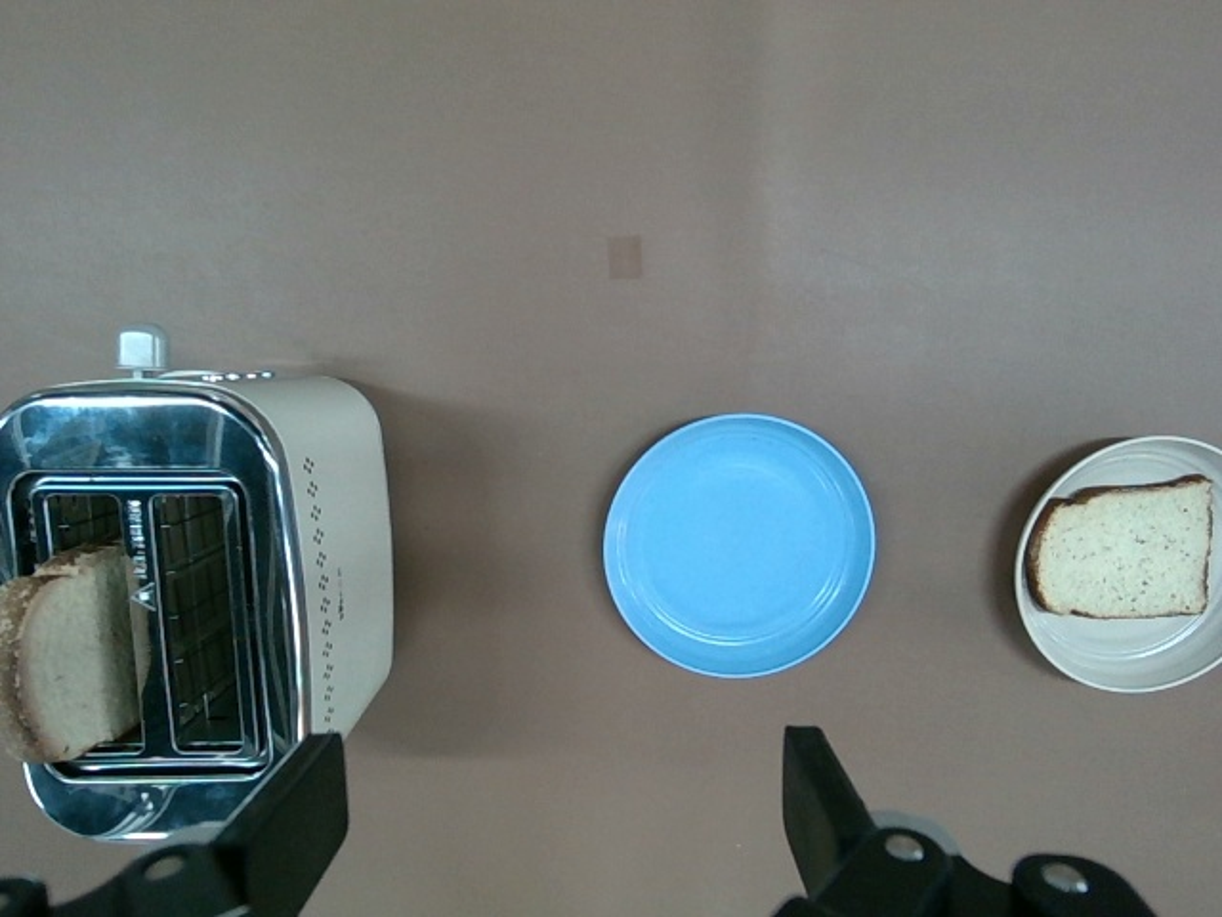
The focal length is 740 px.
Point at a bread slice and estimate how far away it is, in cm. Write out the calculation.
Position in the image: (1114, 553)
Opposite edges: (1118, 488), (1118, 618)
Size in pixels = 618 - 488 = 130 px
Physical size ~ 10.0 cm
Distance = focal length * physical size / size in pixels = 740 * 10.0 / 130 = 56.9 cm
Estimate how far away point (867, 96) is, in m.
0.52
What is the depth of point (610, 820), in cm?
59.5
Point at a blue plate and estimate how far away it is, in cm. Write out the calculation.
Position in the image: (739, 524)
Opposite edges: (604, 546), (873, 546)
Size in pixels = 873 - 604 = 269 px
Physical size ~ 19.8 cm
Distance = focal length * physical size / size in pixels = 740 * 19.8 / 269 = 54.5 cm
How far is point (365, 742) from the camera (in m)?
0.58
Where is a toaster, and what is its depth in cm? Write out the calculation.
Position in the image: (235, 482)
Opposite edges: (190, 373), (203, 826)
Size in pixels = sqrt((203 - 190)**2 + (826 - 373)**2) = 453 px
Physical size ~ 24.2 cm
Distance = focal length * physical size / size in pixels = 740 * 24.2 / 453 = 39.5 cm
